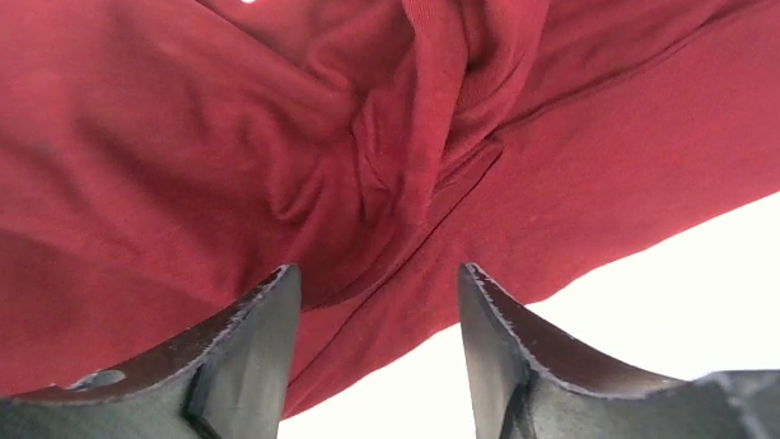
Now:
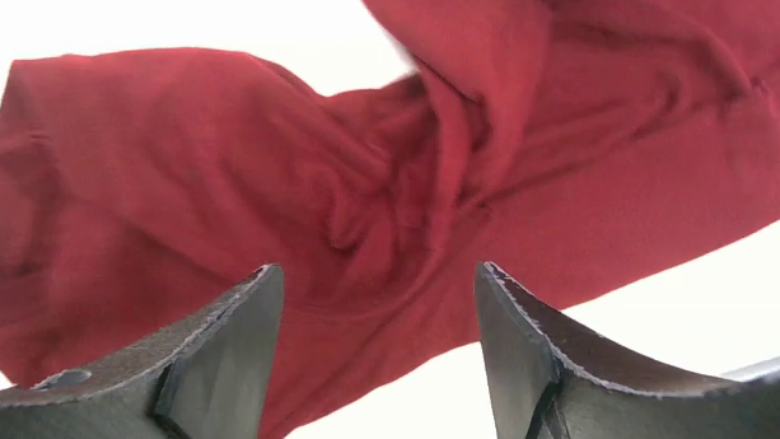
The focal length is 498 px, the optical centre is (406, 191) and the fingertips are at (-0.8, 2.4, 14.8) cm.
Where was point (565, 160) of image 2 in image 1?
[609, 64]
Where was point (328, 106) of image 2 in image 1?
[249, 19]
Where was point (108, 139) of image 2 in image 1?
out of view
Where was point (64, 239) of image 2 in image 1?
out of view
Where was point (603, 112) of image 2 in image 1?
out of view
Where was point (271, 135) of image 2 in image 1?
[161, 71]
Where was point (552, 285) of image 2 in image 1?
[589, 235]
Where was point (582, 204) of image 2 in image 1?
[632, 124]
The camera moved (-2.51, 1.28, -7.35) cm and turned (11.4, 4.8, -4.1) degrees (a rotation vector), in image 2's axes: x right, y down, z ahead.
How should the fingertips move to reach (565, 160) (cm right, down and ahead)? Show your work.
Match in image 1: (609, 64)
Lens distortion: small
With the camera's turn undone = (609, 64) rotated by (-11.4, -4.8, 4.1) degrees = (562, 180)
Parallax in y = 180 − 160 = 20 px
Pixels from centre = 180 − 191 = -11 px
Depth = (focal length × move down − pixels from centre × move ahead) / parallax = (498 × 1.28 − (-11) × (-7.35)) / 20 = (637.44 − 80.85) / 20 = 556.59 / 20 = 27.8 cm
Right of the camera = (x − centre x) × depth / focal length = (565 − 406) × 27.8 / 498 = 8.9 cm
Down from the camera = (y − centre y) × depth / focal length = (160 − 191) × 27.8 / 498 = -1.7 cm
From the fingertips = (right, down, depth) − fingertips = (8.9, -1.7, 27.8) − (-0.8, 2.4, 14.8) = (9.7, -4.1, 13.0) cm
Would the fingertips close on that exact spot? no
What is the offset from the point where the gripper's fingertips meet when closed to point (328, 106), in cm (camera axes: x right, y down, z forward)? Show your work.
Match in image 1: (249, 19)
Lens distortion: small
With the camera's turn undone = (249, 19) rotated by (-11.4, -4.8, 4.1) degrees = (220, 109)
Parallax in x = 220 − 328 = -108 px
Pixels from centre = 220 − 406 = -186 px
Depth = (focal length × move right − pixels from centre × move ahead) / parallax = (498 × (-2.51) − (-186) × (-7.35)) / (-108) = (-1249.98 − 1367.1) / (-108) = -2617.08 / (-108) = 24.2 cm
Right of the camera = (x − centre x) × depth / focal length = (328 − 406) × 24.2 / 498 = -3.8 cm
Down from the camera = (y − centre y) × depth / focal length = (106 − 191) × 24.2 / 498 = -4.1 cm
From the fingertips = (right, down, depth) − fingertips = (-3.8, -4.1, 24.2) − (-0.8, 2.4, 14.8) = (-3.0, -6.5, 9.4) cm
Would the fingertips close on that exact spot? no
